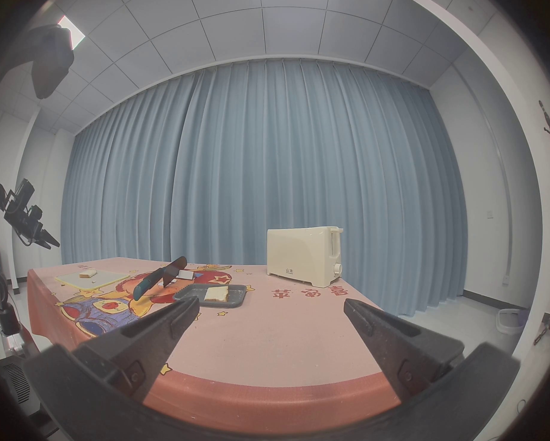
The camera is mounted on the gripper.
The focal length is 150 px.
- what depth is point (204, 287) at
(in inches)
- The distance between the lens and point (204, 287) is 14.6in.
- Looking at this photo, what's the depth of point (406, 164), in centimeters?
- The range from the camera to point (406, 164) is 118.5cm.
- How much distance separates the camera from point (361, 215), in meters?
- Relative to the camera, point (361, 215) sits at a depth of 1.187m.
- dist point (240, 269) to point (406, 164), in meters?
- The direct distance between point (240, 269) and point (406, 164) works out to 1.693m.
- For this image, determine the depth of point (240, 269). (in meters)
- The distance between the lens and point (240, 269) is 0.605m.
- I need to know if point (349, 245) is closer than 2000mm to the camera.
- yes
